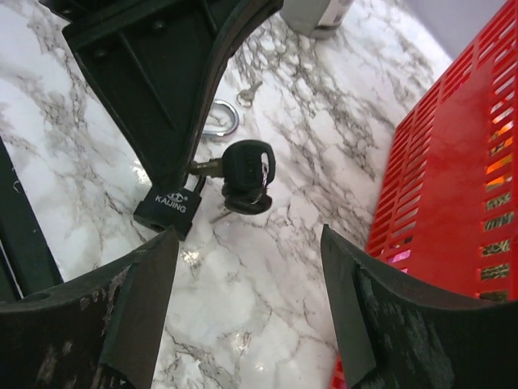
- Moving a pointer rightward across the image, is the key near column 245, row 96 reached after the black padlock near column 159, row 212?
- Yes
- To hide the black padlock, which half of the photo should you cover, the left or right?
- Left
